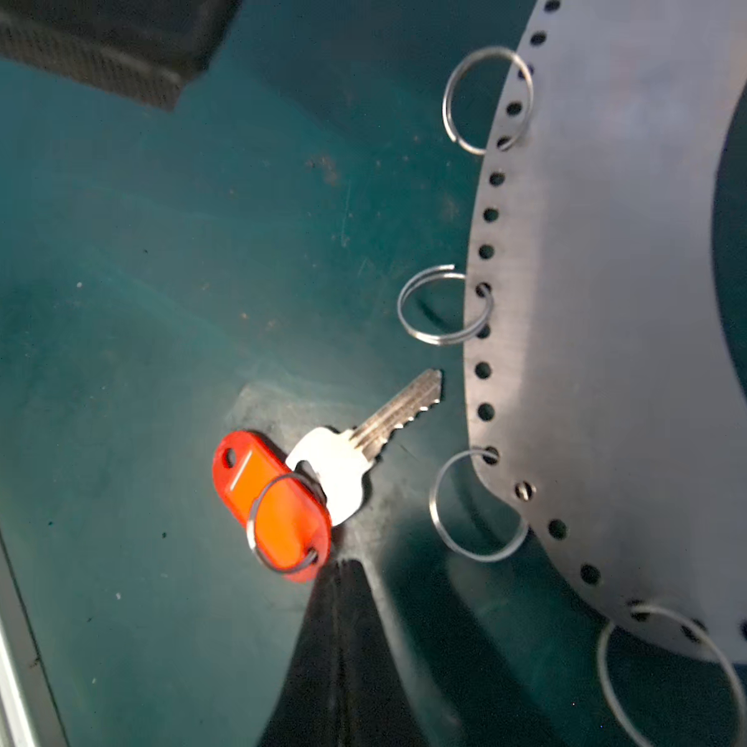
Input: If the goal is to move the gripper away from the grey plate located at [624, 426], is the correct sideways direction left or right?
Output: Left.
Input: Horizontally in the image, which side of the silver blade is the gripper on?
Output: Left.
Input: Could you check if the key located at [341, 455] is to the left or right of the grey plate located at [624, 426] in this image?
Output: Left.
Input: Would advancing the gripper 14 mm along its pointing direction leave the fingertips short of the point level with the silver blade?
Output: Yes.
Input: For the gripper to avoid the grey plate located at [624, 426], is the correct image-space direction down or up?
Output: Down.
